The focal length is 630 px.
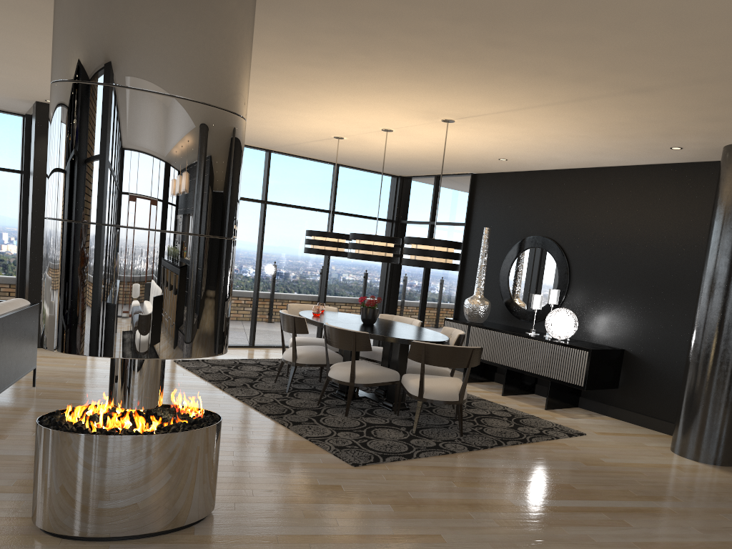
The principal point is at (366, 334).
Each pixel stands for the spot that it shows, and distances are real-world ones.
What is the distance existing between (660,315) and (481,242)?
8.98ft

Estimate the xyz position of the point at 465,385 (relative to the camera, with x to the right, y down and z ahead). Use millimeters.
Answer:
(856, 435, 5420)

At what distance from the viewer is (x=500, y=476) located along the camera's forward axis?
4564mm

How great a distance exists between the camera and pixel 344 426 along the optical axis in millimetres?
5355

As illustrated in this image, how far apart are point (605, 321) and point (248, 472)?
182 inches

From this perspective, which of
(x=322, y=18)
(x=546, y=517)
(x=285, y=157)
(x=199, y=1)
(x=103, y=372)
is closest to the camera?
(x=199, y=1)

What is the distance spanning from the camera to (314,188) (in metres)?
9.09

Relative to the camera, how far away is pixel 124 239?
280 centimetres

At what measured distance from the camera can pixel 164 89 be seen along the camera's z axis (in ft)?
9.06

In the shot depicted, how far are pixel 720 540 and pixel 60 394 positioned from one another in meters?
3.84

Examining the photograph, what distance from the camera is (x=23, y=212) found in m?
7.95

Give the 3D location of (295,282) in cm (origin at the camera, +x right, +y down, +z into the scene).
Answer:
(-102, -76, 918)

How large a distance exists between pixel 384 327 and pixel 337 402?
882 mm

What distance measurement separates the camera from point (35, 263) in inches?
280

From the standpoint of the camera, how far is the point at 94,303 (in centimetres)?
281

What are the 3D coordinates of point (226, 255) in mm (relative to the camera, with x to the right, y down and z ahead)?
(-693, -394, 3129)

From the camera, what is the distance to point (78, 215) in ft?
9.06

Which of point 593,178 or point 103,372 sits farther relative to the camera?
point 593,178

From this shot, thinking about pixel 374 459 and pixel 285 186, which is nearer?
pixel 374 459

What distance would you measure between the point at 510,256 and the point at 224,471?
5.25 meters

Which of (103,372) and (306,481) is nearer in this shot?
(306,481)

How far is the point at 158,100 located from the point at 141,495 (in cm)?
182

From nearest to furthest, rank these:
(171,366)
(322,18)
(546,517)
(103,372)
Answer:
(322,18) → (546,517) → (103,372) → (171,366)
